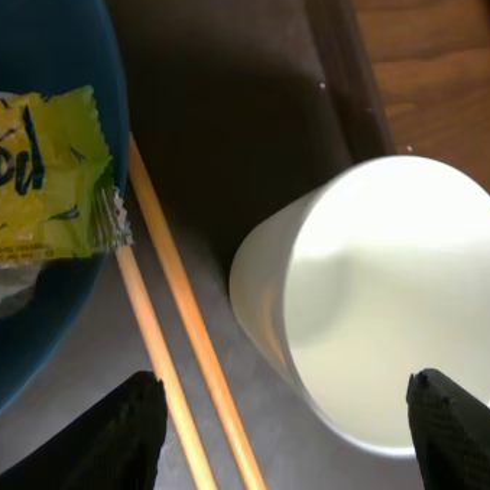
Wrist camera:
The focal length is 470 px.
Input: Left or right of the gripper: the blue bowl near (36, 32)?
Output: left
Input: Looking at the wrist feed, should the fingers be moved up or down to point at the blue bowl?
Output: up
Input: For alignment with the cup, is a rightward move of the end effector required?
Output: Yes
